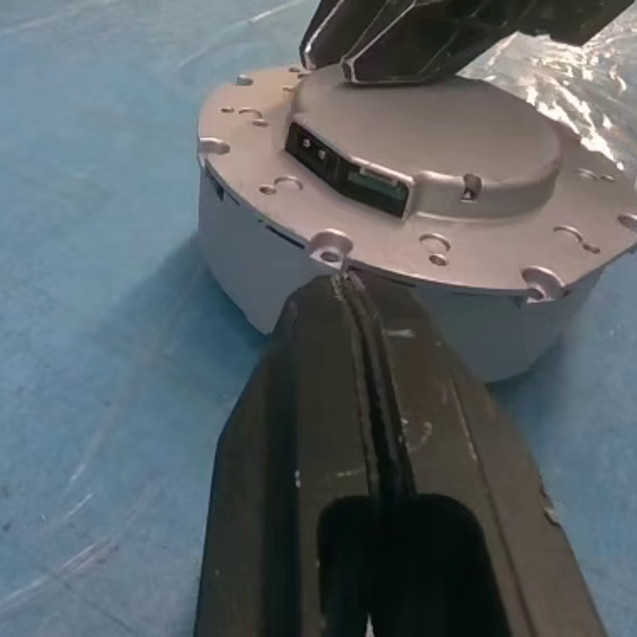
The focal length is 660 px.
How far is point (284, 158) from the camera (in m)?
0.133
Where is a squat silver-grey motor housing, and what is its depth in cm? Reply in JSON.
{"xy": [444, 187], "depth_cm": 12.0}
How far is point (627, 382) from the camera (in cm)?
15.5
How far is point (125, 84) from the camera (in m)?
0.250
